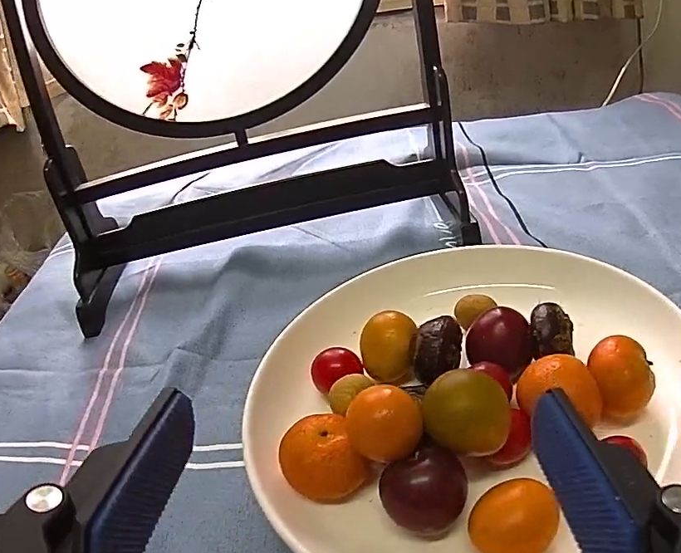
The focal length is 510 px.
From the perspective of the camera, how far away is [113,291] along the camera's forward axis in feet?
1.490

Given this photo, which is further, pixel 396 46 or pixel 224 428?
pixel 396 46

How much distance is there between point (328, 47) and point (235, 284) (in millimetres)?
208

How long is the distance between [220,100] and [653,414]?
1.248ft

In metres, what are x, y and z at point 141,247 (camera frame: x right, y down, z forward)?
(-0.185, -0.027, 0.450)

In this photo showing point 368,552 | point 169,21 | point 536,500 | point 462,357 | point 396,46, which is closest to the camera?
point 536,500

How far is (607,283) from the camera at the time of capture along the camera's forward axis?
0.296m

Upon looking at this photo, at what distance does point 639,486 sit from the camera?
0.239 feet

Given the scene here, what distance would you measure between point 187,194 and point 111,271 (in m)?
0.164

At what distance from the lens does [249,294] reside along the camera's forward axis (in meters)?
0.410

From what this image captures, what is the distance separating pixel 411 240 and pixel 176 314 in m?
0.209

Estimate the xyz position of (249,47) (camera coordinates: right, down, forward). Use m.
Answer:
(-0.074, -0.182, 0.375)

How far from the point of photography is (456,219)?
420 millimetres

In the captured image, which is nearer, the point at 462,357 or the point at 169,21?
the point at 462,357

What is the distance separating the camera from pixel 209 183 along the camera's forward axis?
0.612 meters

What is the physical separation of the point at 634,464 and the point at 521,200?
0.415 m

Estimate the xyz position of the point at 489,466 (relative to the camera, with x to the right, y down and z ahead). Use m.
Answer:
(0.073, 0.094, 0.233)

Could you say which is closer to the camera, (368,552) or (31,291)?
(368,552)

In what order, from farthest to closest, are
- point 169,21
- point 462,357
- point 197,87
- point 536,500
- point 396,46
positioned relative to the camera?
point 396,46 > point 197,87 > point 169,21 > point 462,357 > point 536,500

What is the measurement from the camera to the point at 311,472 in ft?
0.727

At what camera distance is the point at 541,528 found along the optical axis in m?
0.174

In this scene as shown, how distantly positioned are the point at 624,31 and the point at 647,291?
3.322 feet

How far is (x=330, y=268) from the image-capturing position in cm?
43.0
